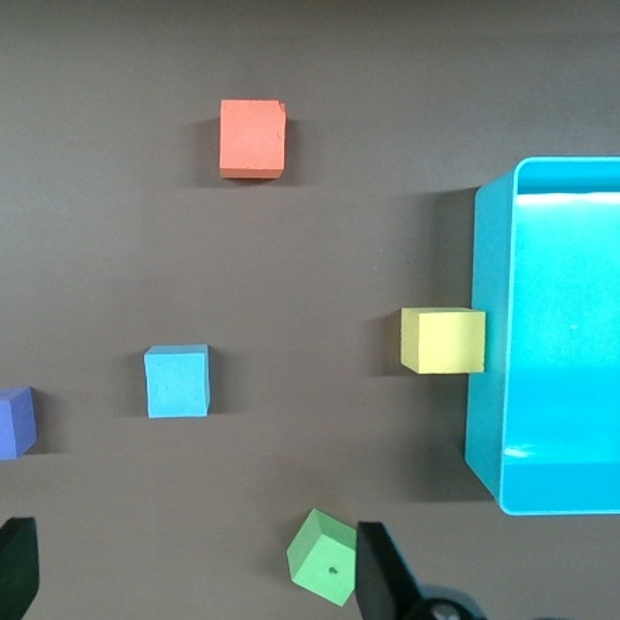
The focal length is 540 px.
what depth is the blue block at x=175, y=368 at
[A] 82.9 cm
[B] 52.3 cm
[B]
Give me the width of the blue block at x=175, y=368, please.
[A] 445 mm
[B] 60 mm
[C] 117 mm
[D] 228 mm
[B]
